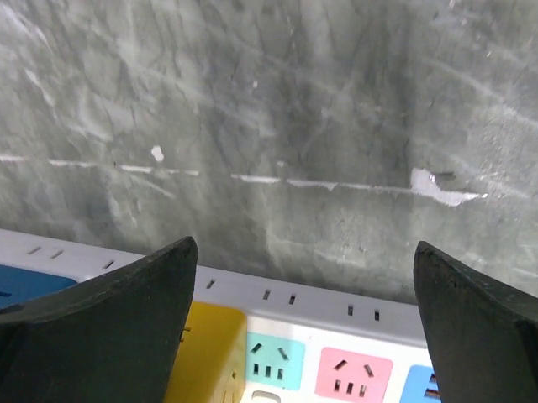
Should someone push the blue power strip at (0, 285) rightward, as the camera sees it, to bring it within the gripper's reach?
(A) no
(B) yes
B

If the column index for the blue power strip at (0, 285) were accidentally copied from the white power strip at (322, 318), would it be too large or too small, with columns numbered left to right?
(A) too small
(B) too large
B

